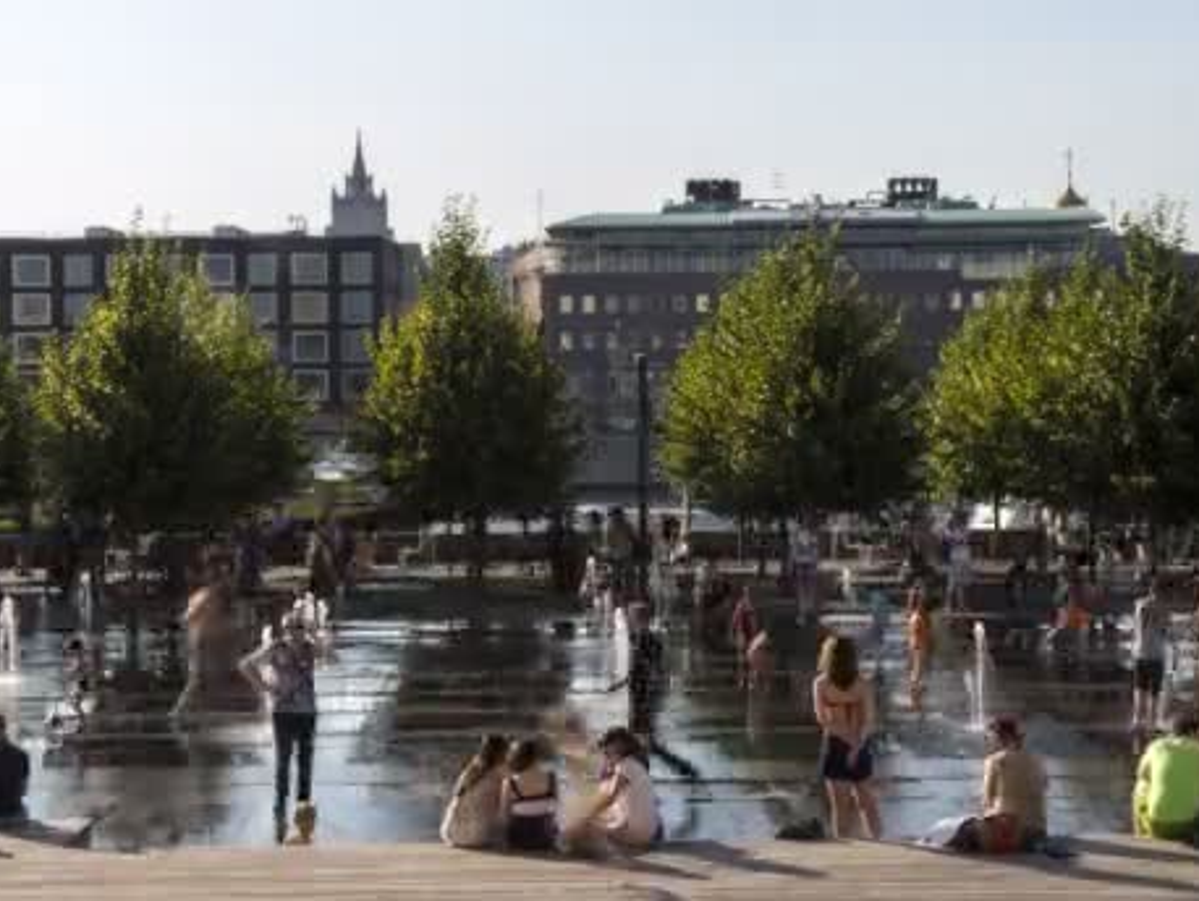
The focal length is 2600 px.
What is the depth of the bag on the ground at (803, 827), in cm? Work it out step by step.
Edge pixels: (774, 834), (825, 831)
Real size ≈ 37.1 cm
Apparent size = √((825 - 774)² + (834 - 831)²) = 51 px
Depth = focal length · real size / apparent size = 2600 · 37.1 / 51 = 1891.4 cm
